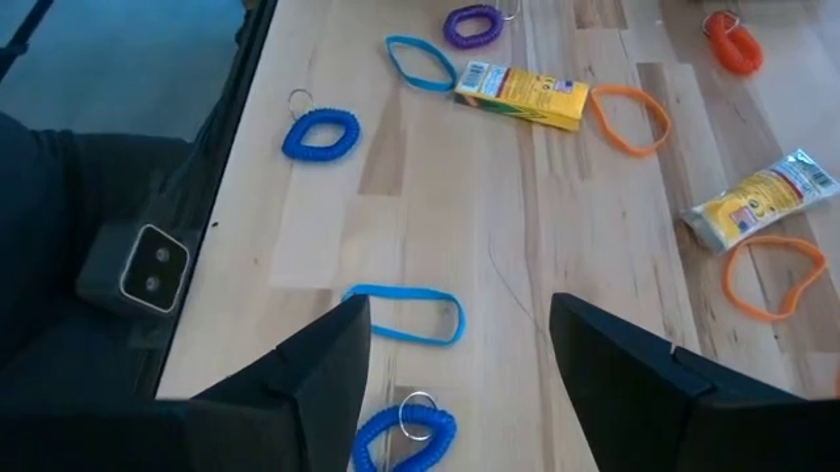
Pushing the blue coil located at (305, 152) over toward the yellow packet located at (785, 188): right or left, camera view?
right
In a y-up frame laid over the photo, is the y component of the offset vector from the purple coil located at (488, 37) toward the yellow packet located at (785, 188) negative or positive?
negative
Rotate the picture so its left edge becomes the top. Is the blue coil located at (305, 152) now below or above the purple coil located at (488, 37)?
above
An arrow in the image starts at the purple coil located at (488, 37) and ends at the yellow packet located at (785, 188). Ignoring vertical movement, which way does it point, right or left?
right
